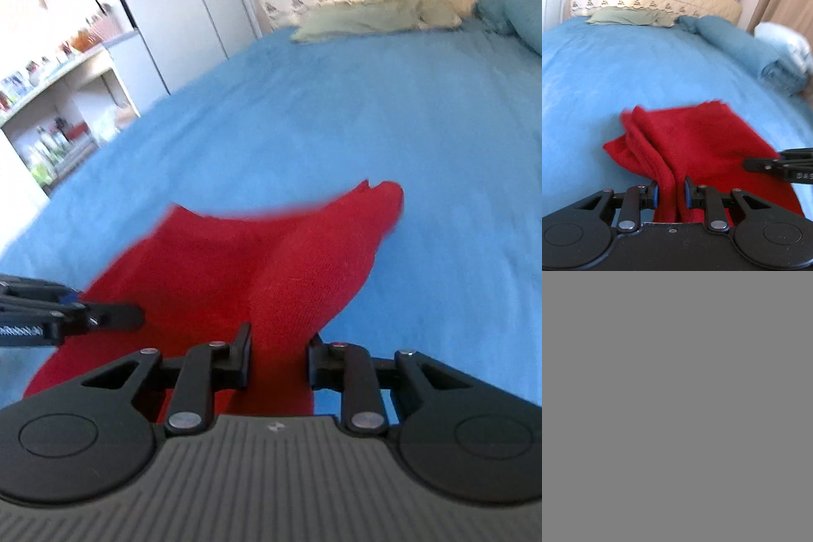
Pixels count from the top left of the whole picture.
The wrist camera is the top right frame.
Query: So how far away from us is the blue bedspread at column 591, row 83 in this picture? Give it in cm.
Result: 28.2 centimetres
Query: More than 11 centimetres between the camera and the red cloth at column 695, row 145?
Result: yes
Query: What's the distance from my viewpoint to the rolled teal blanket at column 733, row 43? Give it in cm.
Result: 70.8 centimetres
